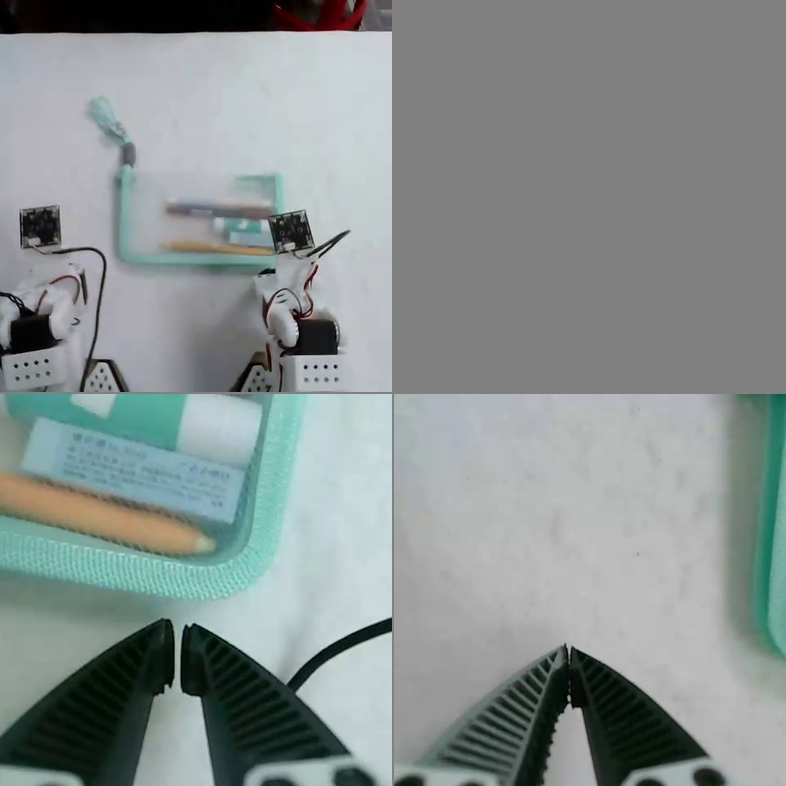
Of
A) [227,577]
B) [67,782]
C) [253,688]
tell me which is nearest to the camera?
[67,782]

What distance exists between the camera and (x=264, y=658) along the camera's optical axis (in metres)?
0.184

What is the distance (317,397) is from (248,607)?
3.88 inches

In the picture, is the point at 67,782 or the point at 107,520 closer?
the point at 67,782

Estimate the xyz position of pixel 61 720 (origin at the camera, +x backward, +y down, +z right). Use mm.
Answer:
(-96, 26, -27)

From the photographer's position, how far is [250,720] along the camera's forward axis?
0.096 metres

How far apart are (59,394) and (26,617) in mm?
80

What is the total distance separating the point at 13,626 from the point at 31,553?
43 mm

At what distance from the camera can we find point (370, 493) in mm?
196

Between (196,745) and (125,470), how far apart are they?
0.347 ft

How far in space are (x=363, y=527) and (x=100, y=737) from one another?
0.147 m

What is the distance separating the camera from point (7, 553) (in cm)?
14.1

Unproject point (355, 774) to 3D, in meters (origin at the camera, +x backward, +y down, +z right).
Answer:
(-0.079, 0.031, 0.027)

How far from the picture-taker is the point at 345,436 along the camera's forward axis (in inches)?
7.79

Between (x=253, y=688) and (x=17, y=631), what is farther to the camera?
(x=17, y=631)

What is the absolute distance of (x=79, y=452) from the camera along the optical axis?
164 millimetres

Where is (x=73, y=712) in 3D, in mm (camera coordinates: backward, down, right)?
(-98, 26, -26)

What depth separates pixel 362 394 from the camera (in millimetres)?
201

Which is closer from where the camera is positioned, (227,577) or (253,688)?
(253,688)

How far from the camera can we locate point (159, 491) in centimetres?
16.4

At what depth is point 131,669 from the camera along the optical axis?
11.6cm

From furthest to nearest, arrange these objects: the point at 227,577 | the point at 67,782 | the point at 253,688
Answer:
the point at 227,577 > the point at 253,688 > the point at 67,782

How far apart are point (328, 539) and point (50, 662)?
0.396ft
